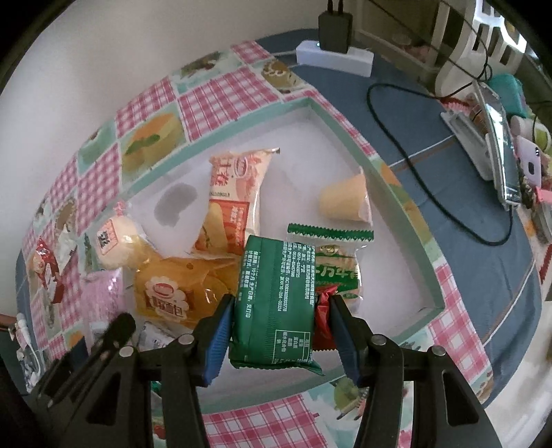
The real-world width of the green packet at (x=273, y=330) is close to 0.040 m.
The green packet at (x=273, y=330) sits 0.098 m from the camera.
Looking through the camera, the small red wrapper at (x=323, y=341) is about 0.102 m away.
